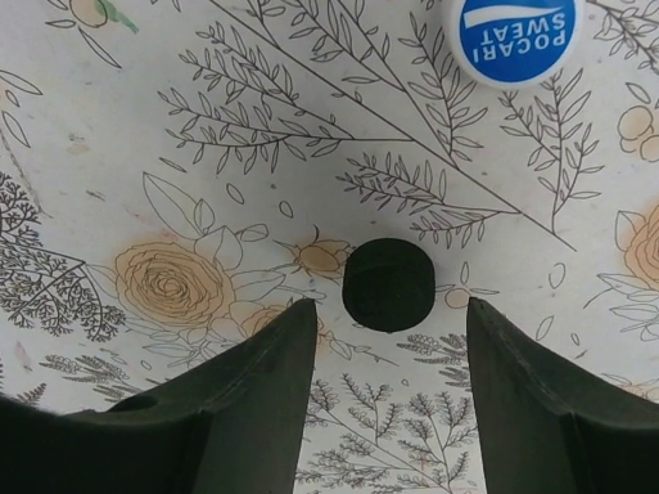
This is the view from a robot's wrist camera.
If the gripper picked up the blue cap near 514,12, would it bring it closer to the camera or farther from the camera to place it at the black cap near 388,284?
Farther
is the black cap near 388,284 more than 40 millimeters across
No
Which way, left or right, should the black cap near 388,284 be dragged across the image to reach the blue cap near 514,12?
Right
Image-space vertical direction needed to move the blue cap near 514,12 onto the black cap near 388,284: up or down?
Down
